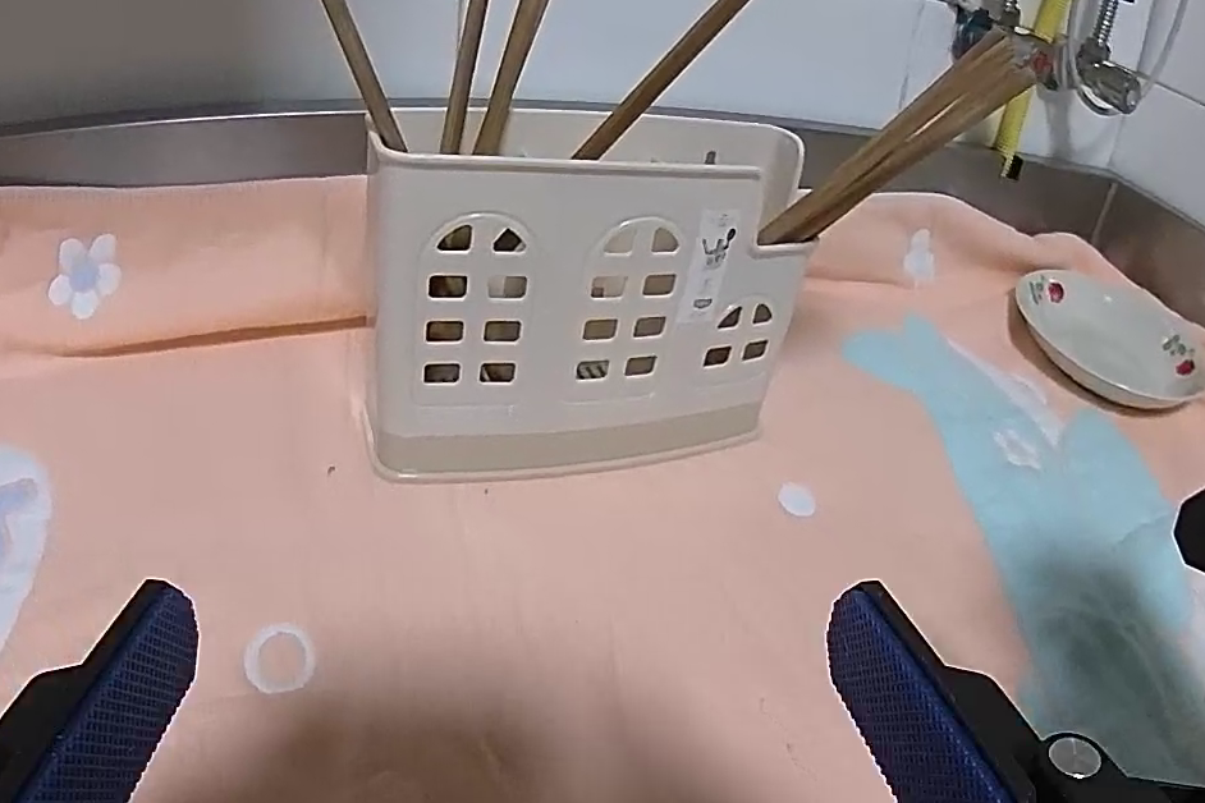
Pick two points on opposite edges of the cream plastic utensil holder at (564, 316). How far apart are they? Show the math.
True size ≈ 15.6 cm
Edges: (590, 112), (592, 466)
Size in pixels = √((592 - 590)² + (466 - 112)²) = 354 px
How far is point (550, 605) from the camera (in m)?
0.282
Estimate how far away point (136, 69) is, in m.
0.369
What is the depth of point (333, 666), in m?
0.249
